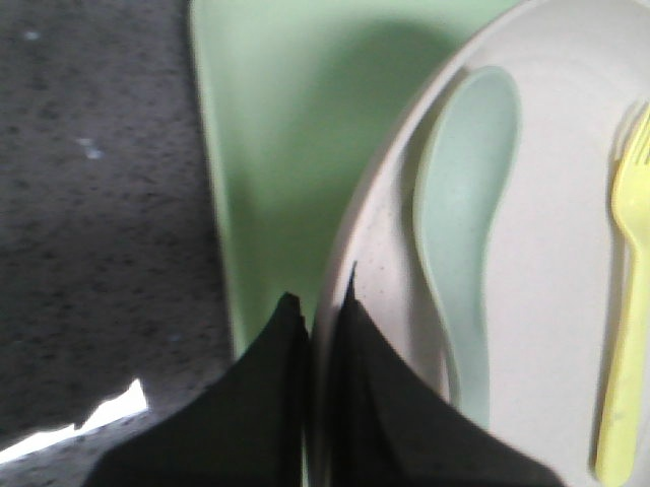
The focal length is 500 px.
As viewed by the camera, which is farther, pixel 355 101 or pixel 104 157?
pixel 355 101

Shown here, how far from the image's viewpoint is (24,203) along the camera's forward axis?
0.500 feet

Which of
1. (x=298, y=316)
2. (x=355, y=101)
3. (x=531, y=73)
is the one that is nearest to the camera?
(x=298, y=316)

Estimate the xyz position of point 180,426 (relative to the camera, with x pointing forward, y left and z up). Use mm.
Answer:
(67, 19, -27)

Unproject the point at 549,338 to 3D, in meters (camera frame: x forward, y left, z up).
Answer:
(0.196, -0.087, -0.046)

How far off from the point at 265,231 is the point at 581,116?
0.127m

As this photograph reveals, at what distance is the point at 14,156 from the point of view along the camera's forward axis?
0.498 ft

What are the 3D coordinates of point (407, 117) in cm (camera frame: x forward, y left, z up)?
(12.8, -2.1, 2.7)

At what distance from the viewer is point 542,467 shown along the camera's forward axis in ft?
0.209

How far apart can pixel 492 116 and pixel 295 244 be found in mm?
88

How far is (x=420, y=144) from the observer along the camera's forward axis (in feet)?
0.497

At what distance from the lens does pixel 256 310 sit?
7.41 inches

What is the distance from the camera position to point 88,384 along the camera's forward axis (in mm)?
158

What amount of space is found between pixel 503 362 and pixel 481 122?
88 millimetres

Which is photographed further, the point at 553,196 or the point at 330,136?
the point at 330,136

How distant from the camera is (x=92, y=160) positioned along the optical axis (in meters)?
0.164

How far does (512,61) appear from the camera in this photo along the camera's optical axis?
16.4 cm

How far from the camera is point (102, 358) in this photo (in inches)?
6.32

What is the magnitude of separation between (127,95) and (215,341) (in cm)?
9.1

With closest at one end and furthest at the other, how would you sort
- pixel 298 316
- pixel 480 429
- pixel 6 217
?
pixel 480 429 → pixel 298 316 → pixel 6 217

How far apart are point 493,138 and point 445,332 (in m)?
0.067

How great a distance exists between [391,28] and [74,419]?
20.5cm

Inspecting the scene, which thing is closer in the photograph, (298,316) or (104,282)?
(298,316)
